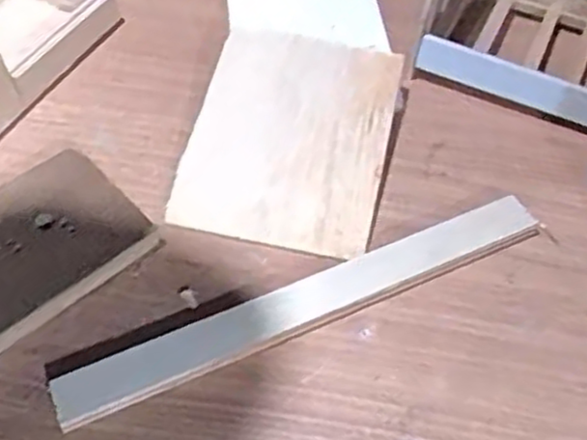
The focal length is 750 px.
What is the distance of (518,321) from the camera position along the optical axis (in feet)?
1.539

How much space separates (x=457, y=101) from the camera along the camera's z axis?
22.30 inches

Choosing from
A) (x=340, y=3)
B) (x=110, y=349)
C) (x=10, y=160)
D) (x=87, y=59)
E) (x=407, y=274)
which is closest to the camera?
(x=110, y=349)

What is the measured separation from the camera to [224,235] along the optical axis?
0.490 m

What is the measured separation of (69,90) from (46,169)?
0.104m

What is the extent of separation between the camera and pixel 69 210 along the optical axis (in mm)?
476

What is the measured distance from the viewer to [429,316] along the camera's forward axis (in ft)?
1.542

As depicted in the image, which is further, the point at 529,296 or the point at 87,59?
the point at 87,59

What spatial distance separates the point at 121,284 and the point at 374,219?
0.169 meters

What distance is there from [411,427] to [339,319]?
3.03 inches

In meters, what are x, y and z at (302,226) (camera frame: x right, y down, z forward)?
(0.006, 0.004, 0.490)

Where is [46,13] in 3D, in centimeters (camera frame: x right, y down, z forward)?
(-19.7, -16.5, 59.9)

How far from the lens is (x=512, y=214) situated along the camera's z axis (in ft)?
1.660

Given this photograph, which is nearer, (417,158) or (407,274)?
(407,274)

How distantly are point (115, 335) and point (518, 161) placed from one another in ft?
0.990

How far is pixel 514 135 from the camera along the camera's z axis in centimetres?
55.2

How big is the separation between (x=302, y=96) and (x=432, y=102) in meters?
0.107

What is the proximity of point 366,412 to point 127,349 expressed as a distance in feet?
0.461

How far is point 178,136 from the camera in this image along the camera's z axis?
0.535 m

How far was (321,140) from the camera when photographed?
20.01 inches

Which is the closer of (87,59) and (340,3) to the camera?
(87,59)

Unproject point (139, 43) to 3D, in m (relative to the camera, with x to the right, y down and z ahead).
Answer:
(-0.122, -0.139, 0.593)

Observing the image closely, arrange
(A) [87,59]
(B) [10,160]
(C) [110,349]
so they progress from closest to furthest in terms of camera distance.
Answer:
(C) [110,349]
(B) [10,160]
(A) [87,59]
